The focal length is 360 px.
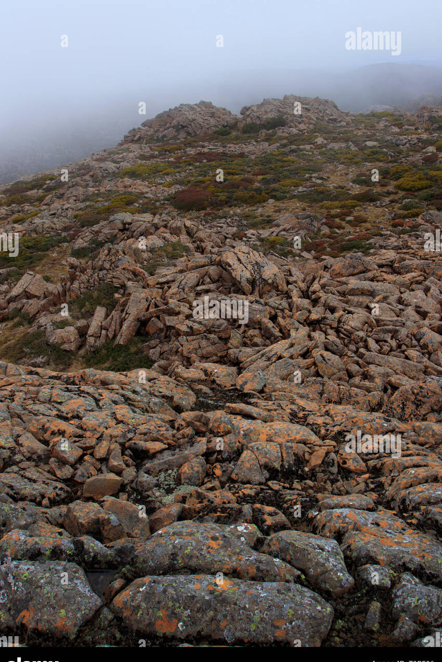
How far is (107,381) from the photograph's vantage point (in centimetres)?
1342

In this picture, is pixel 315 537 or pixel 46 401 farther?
pixel 46 401

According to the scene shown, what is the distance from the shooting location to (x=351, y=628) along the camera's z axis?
16.4ft

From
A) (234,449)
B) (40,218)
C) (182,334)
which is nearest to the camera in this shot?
(234,449)

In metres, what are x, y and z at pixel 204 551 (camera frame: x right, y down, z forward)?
(-0.27, 3.70, 5.96)

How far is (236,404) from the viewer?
12.1 m

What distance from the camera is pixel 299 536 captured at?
631cm

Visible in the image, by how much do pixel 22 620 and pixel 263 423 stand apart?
706cm

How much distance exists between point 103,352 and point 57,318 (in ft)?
17.5

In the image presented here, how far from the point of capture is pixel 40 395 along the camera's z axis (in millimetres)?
11421

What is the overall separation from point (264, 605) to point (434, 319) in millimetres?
16551

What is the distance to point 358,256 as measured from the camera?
2592 centimetres

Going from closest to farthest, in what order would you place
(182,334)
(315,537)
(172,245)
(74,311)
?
(315,537) → (182,334) → (74,311) → (172,245)

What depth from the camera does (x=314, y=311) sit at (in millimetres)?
18553

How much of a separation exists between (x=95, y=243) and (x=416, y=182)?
38.2 meters

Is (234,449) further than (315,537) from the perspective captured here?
Yes

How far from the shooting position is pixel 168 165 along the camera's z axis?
230 ft

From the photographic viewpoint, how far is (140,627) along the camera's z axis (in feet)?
16.0

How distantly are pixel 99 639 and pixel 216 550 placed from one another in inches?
79.3

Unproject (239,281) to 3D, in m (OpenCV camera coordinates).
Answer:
(1.10, -2.94, 21.39)

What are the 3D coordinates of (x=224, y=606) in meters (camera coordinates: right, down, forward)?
(0.05, 3.89, 4.99)

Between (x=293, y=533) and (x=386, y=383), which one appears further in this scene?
(x=386, y=383)

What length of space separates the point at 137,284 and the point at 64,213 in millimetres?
33174
